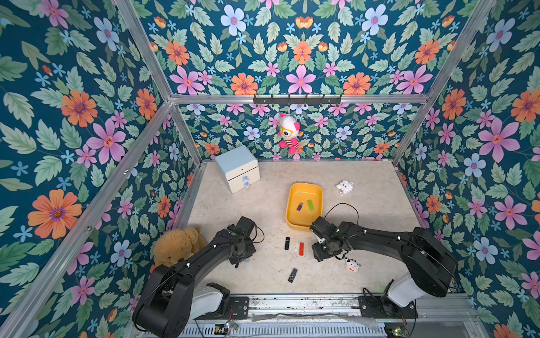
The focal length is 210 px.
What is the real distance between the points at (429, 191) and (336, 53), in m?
0.760
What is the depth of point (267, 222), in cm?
97.8
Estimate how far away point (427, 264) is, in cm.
44.8
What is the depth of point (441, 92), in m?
0.906
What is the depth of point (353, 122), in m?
1.073
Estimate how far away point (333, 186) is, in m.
1.104
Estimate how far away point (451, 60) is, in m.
0.814
